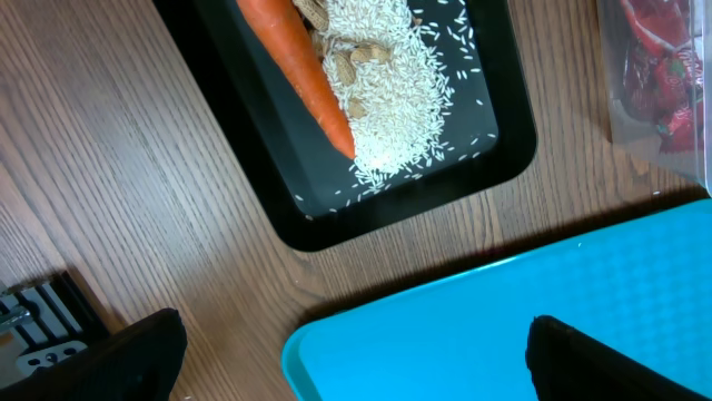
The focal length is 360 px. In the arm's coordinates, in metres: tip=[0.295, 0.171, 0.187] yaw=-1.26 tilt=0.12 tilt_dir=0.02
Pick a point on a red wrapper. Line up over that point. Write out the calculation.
Red wrapper: at (656, 18)
Going straight down, the gripper lands at: (348, 160)
Gap right in the picture ≈ 0.170 m
Gap up in the picture ≈ 0.095 m
Picture right, in the arm's axes = (cos(yaw), sin(yaw)) = (cos(-1.26), sin(-1.26)) = (0.306, -0.952)
Picture up, in the arm's axes = (-sin(yaw), cos(yaw)) = (0.952, 0.306)
Move = gap right * picture right + gap up * picture up = 0.170 * (0.306, -0.952) + 0.095 * (0.952, 0.306) = (0.142, -0.133) m
Goal = tip + move = (0.295, 0.171) + (0.142, -0.133) = (0.437, 0.038) m
Distance to move = sqrt(0.142^2 + (-0.133)^2) = 0.195 m
Lined up already (within 0.02 m)? 0.195 >= 0.02, so no
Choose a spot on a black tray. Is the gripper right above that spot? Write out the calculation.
Black tray: at (295, 167)
Going straight down, the gripper lands at: (348, 160)
Gap right in the picture ≈ -0.041 m
Gap up in the picture ≈ -0.007 m
Picture right, in the arm's axes = (cos(yaw), sin(yaw)) = (cos(-1.26), sin(-1.26)) = (0.306, -0.952)
Picture up, in the arm's axes = (-sin(yaw), cos(yaw)) = (0.952, 0.306)
Move = gap right * picture right + gap up * picture up = -0.041 * (0.306, -0.952) + (-0.007) * (0.952, 0.306) = (-0.019, 0.037) m
Goal = tip + move = (0.295, 0.171) + (-0.019, 0.037) = (0.276, 0.208) m
Distance to move = sqrt((-0.019)^2 + 0.037^2) = 0.042 m
Lined up (within 0.02 m)? 0.042 >= 0.02, so no
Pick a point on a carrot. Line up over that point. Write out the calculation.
Carrot: at (273, 17)
Going straight down, the gripper lands at: (348, 160)
Gap right in the picture ≈ -0.047 m
Gap up in the picture ≈ 0.094 m
Picture right, in the arm's axes = (cos(yaw), sin(yaw)) = (cos(-1.26), sin(-1.26)) = (0.306, -0.952)
Picture up, in the arm's axes = (-sin(yaw), cos(yaw)) = (0.952, 0.306)
Move = gap right * picture right + gap up * picture up = -0.047 * (0.306, -0.952) + 0.094 * (0.952, 0.306) = (0.075, 0.074) m
Goal = tip + move = (0.295, 0.171) + (0.075, 0.074) = (0.370, 0.245) m
Distance to move = sqrt(0.075^2 + 0.074^2) = 0.105 m
Lined up already (within 0.02 m)? 0.105 >= 0.02, so no
